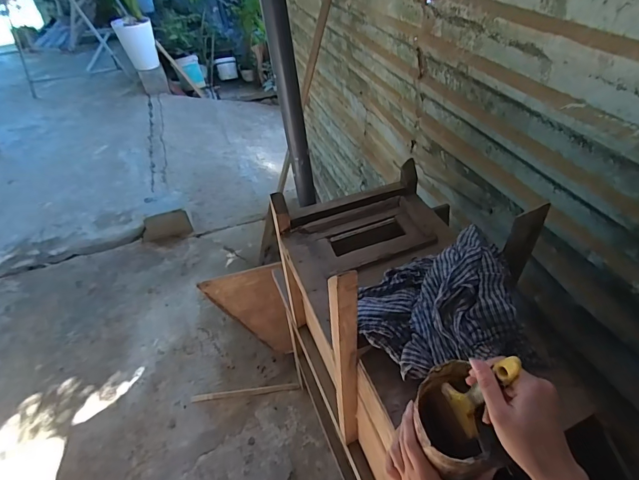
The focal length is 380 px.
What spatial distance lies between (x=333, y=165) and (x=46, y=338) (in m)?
1.683

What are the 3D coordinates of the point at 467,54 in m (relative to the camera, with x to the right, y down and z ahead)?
(0.335, -0.420, 0.823)

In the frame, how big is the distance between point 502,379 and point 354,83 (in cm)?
146.5

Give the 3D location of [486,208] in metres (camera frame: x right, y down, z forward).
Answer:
(0.435, -0.081, 0.941)

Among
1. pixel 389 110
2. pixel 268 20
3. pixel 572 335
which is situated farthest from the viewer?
pixel 389 110

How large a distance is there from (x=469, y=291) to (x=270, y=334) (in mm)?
1062

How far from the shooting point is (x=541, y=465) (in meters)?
0.334

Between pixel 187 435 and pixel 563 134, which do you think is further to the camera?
pixel 187 435

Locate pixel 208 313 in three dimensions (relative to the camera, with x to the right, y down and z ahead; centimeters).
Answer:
(-54.9, 36.9, 195.1)

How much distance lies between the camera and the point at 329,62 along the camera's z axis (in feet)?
5.935

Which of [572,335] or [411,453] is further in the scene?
[572,335]

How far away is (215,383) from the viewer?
5.483 ft

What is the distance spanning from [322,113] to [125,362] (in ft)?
5.232

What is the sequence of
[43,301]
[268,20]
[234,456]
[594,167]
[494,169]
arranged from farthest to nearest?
[43,301] → [234,456] → [268,20] → [494,169] → [594,167]

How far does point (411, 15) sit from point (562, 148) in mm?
599

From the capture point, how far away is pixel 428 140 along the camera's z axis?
3.458 feet

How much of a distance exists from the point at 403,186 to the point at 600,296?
1.557ft

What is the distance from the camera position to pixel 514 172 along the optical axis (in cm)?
77.9

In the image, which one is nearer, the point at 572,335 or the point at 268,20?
the point at 572,335

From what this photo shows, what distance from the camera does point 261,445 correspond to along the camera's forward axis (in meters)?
1.458

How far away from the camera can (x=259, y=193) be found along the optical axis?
293.3cm

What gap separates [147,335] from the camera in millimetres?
1916

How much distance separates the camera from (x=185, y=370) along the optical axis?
1750 mm
